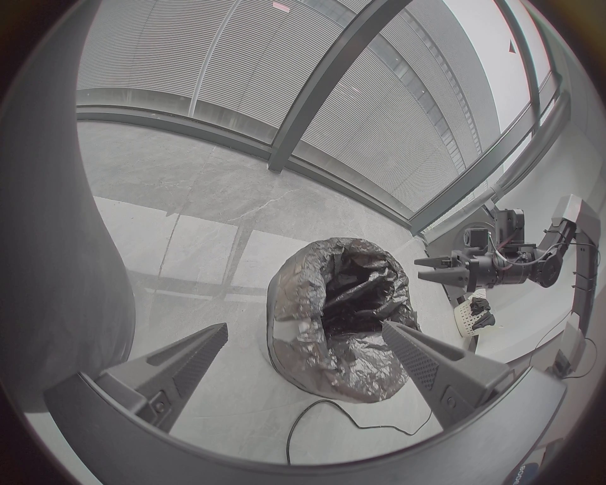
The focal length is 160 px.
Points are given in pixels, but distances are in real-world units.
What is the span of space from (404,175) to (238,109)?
1.121 meters

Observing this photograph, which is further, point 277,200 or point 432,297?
point 432,297

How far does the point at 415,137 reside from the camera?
2.522ft

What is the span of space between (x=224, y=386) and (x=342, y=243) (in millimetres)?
353

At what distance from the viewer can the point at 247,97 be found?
1.796 ft

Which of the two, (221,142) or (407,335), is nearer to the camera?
(407,335)

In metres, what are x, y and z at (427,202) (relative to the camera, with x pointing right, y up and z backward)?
(1.201, 0.393, -1.317)

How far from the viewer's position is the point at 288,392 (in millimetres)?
287

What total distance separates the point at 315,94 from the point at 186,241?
0.680m

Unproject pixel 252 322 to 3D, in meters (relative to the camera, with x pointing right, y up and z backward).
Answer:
(-0.117, -0.181, -0.343)

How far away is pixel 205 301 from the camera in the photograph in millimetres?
312

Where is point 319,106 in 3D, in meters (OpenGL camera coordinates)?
(0.068, 0.550, -0.539)

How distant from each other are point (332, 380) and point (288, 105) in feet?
2.991

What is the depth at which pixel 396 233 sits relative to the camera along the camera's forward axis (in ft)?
3.901

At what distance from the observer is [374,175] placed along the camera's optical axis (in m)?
0.998

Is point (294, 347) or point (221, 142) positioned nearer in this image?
point (294, 347)

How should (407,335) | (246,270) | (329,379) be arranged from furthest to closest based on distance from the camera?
1. (246,270)
2. (329,379)
3. (407,335)

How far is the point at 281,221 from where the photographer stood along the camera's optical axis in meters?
0.570

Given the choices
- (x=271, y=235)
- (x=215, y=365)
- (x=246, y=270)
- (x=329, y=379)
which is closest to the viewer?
(x=329, y=379)

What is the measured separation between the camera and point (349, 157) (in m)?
0.864

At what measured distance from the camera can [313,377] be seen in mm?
130

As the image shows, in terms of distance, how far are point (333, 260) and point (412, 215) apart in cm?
166.1

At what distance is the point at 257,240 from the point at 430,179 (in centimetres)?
142.4
